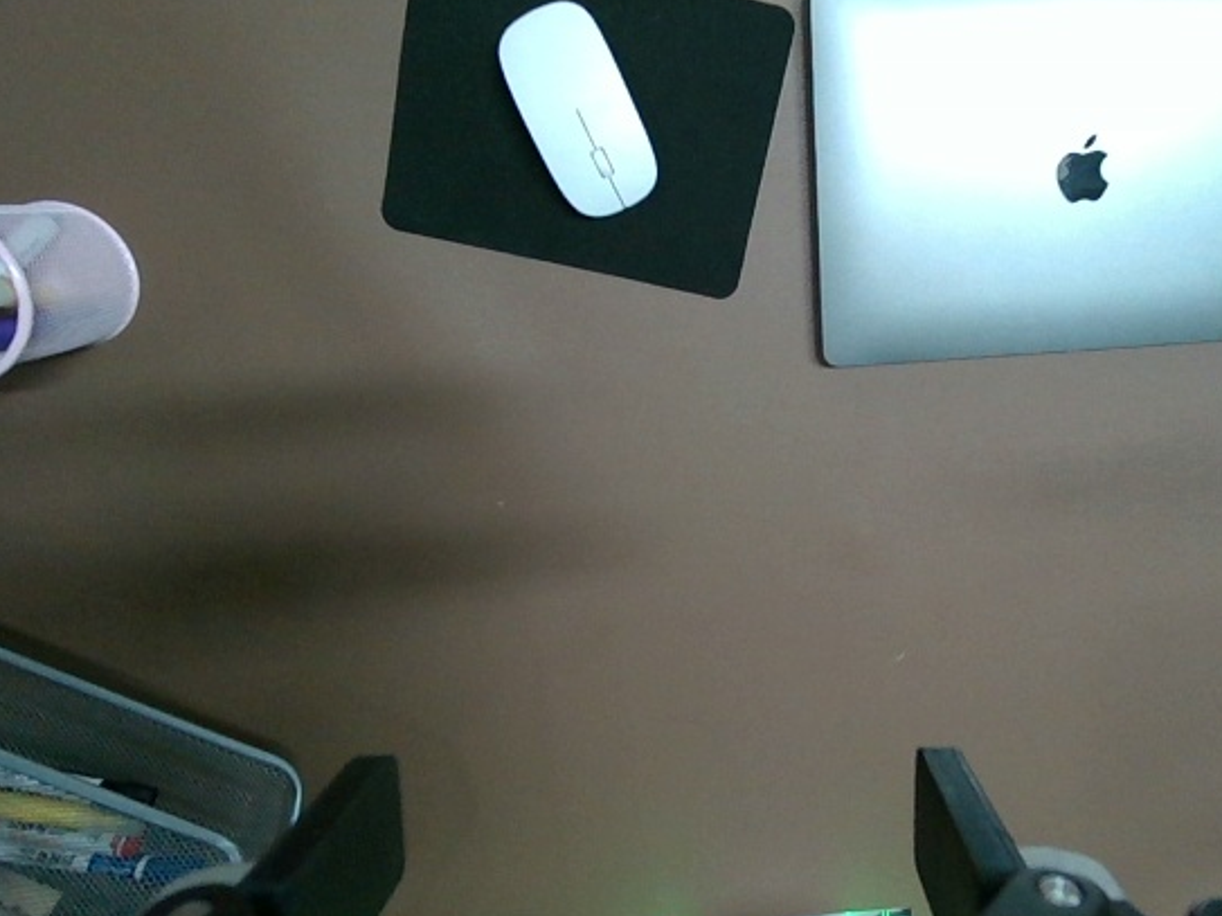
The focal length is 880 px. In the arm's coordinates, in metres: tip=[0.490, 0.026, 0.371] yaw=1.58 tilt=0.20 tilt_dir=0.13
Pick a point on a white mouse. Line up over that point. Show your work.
White mouse: at (559, 66)
Going straight down, the gripper lands at: (684, 372)
Gap right in the image ≈ -0.060 m
Gap up in the image ≈ 0.170 m
Image right, in the arm's axes = (cos(yaw), sin(yaw)) = (cos(1.58), sin(1.58)) = (-0.009, 1.000)
Image up, in the arm's axes = (-sin(yaw), cos(yaw)) = (-1.000, -0.009)
Move = gap right · image right + gap up · image up = -0.060 · (-0.009, 1.000) + 0.170 · (-1.000, -0.009) = (-0.169, -0.062) m
Goal = tip + move = (0.490, 0.026) + (-0.169, -0.062) = (0.321, -0.036) m
Length of the move = √((-0.169)² + (-0.062)²) = 0.180 m
Lined up before the move (within 0.02 m)? 0.180 ≥ 0.02, so no
